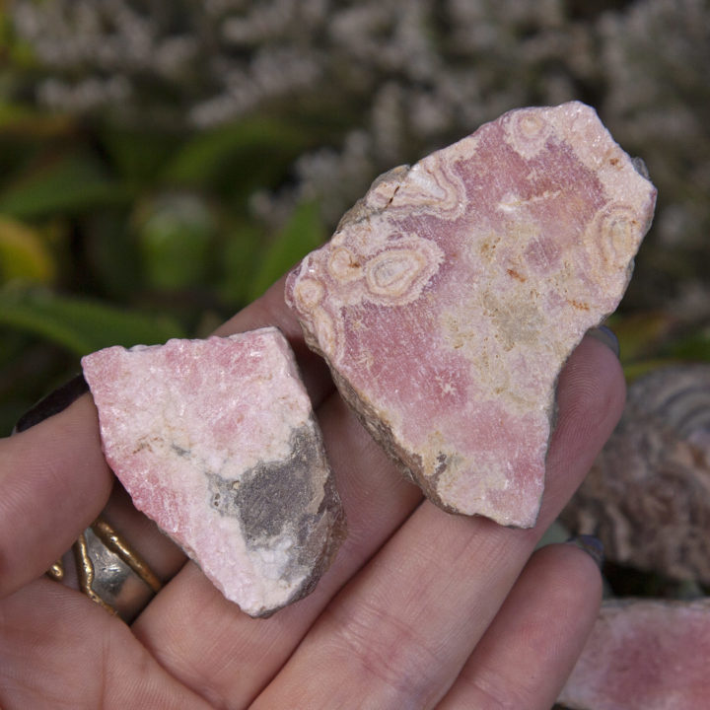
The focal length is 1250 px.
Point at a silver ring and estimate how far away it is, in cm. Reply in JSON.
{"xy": [110, 571], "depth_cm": 20.4}
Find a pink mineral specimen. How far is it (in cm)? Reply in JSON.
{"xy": [475, 298], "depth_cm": 20.1}
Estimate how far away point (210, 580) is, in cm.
19.8
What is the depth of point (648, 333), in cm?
27.0
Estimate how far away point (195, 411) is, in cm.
20.2
